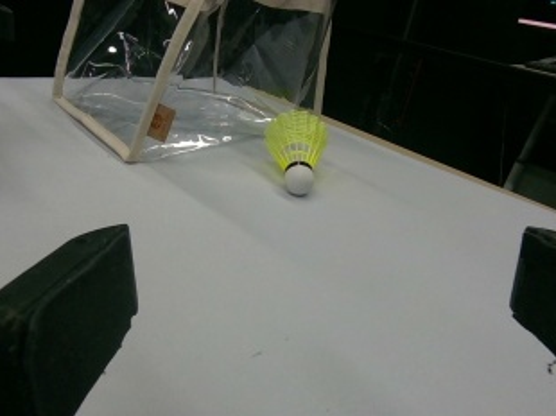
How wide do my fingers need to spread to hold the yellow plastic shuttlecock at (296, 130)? Looks like 5.0 centimeters.
